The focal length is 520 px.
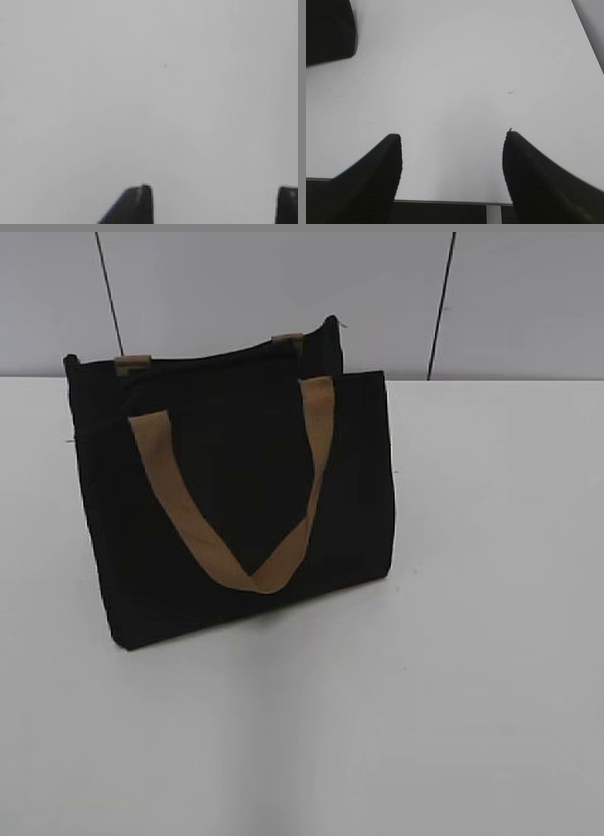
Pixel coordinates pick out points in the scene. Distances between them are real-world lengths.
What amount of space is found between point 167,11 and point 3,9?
15.9cm

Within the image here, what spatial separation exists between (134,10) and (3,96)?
15.3cm

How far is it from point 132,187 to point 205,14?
0.206 m

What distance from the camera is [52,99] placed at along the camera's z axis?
0.452 meters

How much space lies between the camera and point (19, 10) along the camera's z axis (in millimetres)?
525

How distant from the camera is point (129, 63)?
47.6 centimetres

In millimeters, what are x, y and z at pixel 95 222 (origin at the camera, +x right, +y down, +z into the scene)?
(-37, 77, 380)

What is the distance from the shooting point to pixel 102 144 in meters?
0.422

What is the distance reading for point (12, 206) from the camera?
1.282 ft

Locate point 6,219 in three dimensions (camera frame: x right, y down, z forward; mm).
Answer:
(-98, 74, 385)

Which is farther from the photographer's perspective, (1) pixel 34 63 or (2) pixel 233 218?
(1) pixel 34 63

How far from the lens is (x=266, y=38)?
1.610ft

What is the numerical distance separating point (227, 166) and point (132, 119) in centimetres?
8.8

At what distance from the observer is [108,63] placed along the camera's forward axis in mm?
477

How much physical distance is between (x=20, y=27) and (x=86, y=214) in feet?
0.697

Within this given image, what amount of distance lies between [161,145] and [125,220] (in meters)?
0.319

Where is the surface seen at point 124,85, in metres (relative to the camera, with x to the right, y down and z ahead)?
(-0.022, -0.023, 0.460)

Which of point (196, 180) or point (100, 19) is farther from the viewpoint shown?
point (100, 19)

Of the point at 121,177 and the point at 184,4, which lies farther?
the point at 184,4

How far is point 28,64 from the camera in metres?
0.478

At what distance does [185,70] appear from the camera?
46.9 cm
